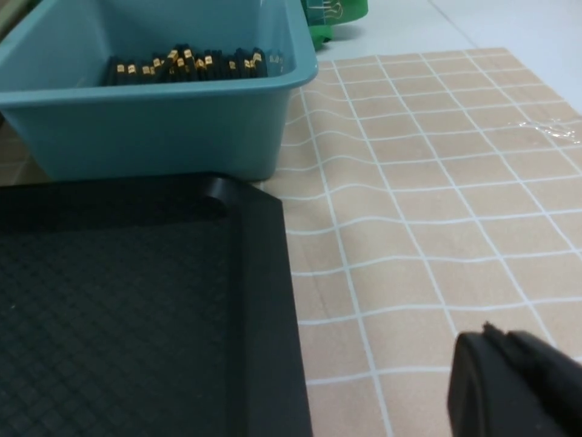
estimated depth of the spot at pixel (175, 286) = 12.8 in
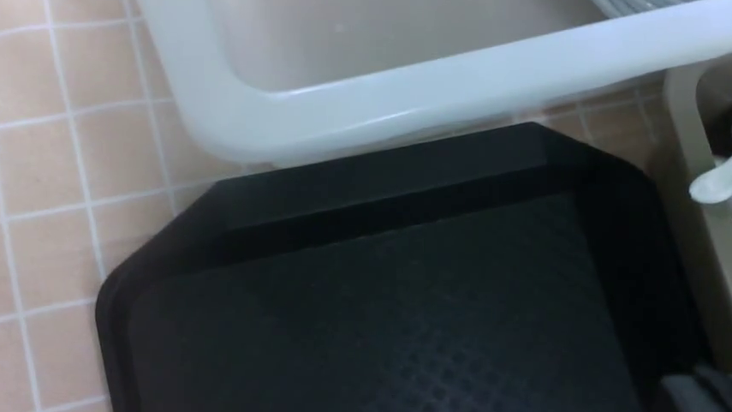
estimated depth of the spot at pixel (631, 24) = 12.0 in
